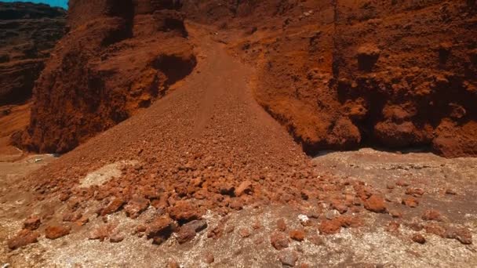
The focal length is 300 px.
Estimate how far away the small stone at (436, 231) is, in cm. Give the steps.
Endpoints: (424, 226), (445, 232)
True span ≈ 25.4 cm
Span in pixels = √((445 − 424)² + (232 − 226)²) = 22 px
Depth = focal length × true span / span in pixels = 300 × 25.4 / 22 = 346.4 cm
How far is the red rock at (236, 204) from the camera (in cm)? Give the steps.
Endpoints: (228, 204), (243, 204)
True span ≈ 22.0 cm
Span in pixels = 243 − 228 = 15 px
Depth = focal length × true span / span in pixels = 300 × 22.0 / 15 = 440.0 cm
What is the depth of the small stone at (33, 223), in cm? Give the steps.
Endpoints: (23, 223), (40, 223)
True span ≈ 28.1 cm
Span in pixels = 40 − 23 = 17 px
Depth = focal length × true span / span in pixels = 300 × 28.1 / 17 = 495.9 cm
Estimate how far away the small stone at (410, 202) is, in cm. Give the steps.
Endpoints: (402, 199), (418, 205)
True span ≈ 22.9 cm
Span in pixels = √((418 − 402)² + (205 − 199)²) = 17 px
Depth = focal length × true span / span in pixels = 300 × 22.9 / 17 = 404.1 cm
